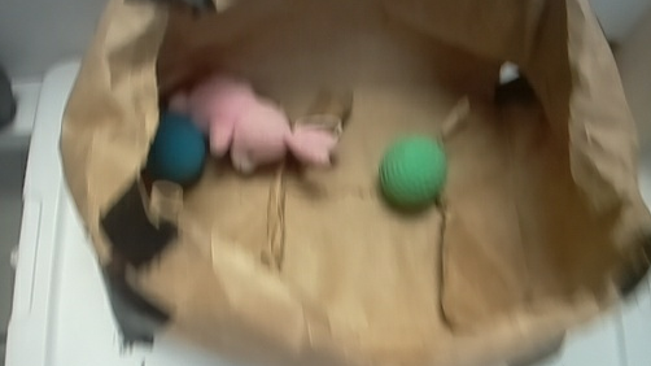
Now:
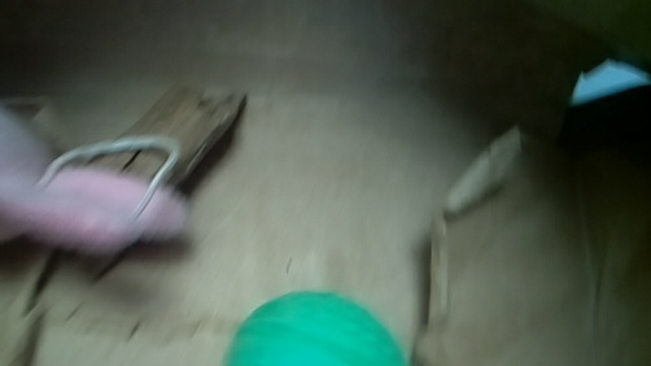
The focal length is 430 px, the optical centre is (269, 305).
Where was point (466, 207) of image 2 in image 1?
[450, 133]
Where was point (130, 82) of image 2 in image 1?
[303, 91]
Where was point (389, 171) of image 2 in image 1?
[418, 121]
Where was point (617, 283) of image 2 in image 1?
[521, 160]
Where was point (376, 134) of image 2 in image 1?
[411, 105]
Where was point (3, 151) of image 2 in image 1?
[283, 123]
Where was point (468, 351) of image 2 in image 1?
[456, 192]
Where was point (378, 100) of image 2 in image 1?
[410, 89]
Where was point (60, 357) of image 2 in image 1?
[292, 206]
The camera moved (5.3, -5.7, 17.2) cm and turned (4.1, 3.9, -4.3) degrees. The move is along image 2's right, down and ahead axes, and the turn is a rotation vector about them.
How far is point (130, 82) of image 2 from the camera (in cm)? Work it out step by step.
Match in image 1: (303, 91)
Lens distortion: small
With the camera's turn undone = (303, 91) rotated by (-4.1, -3.9, 4.3) degrees = (287, 131)
Parallax in x = 287 − 130 = 157 px
Pixels from centre = 287 − 269 = 18 px
Depth = (focal length × move right − pixels from centre × move ahead) ÷ parallax = (430 × 5.3 − 18 × 17.2) ÷ 157 = (2279 − 309.6) ÷ 157 = 1969.4 ÷ 157 = 12.5 cm
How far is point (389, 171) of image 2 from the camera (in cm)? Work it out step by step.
Match in image 1: (418, 121)
Lens distortion: small
With the camera's turn undone = (418, 121) rotated by (-4.1, -3.9, 4.3) degrees = (394, 170)
Parallax in x = 394 − 389 = 5 px, too small to triangulate
Estimated depth ≈ 12.5 cm
